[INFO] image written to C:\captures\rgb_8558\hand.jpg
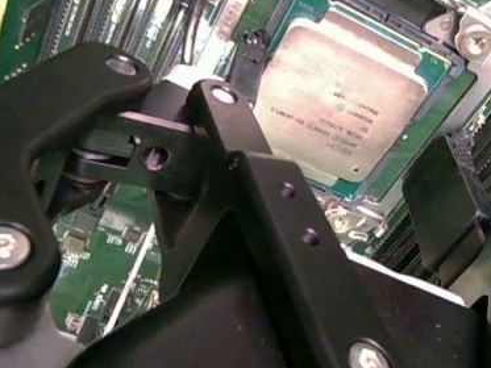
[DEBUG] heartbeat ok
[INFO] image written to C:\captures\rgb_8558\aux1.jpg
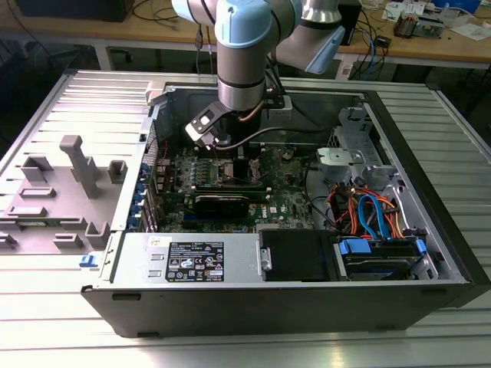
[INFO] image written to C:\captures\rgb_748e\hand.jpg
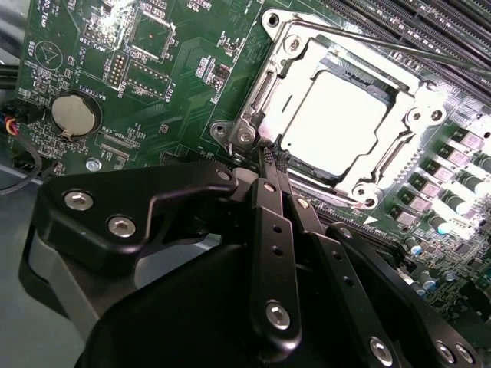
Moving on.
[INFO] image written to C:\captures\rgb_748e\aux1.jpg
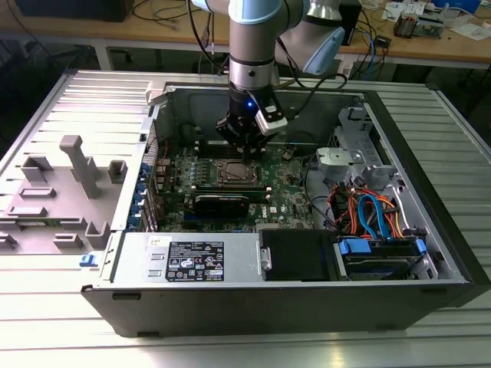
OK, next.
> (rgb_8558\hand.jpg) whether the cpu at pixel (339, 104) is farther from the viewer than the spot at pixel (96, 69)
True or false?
True
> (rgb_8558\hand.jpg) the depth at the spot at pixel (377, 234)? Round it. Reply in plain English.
17 cm, roughly.
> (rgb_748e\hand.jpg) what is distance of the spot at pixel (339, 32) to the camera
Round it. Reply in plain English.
13 cm or so.
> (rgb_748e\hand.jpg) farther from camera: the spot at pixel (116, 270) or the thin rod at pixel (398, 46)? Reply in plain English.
The thin rod at pixel (398, 46) is farther.
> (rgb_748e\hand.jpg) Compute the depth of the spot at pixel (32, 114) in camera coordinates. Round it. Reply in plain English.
Maybe 14 cm.
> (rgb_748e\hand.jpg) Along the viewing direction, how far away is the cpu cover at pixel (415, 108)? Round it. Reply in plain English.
Roughly 14 cm from the viewpoint.
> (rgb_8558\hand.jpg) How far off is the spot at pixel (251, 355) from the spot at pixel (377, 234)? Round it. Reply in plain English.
roughly 11 cm
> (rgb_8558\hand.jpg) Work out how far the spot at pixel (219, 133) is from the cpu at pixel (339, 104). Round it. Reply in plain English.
roughly 5 cm
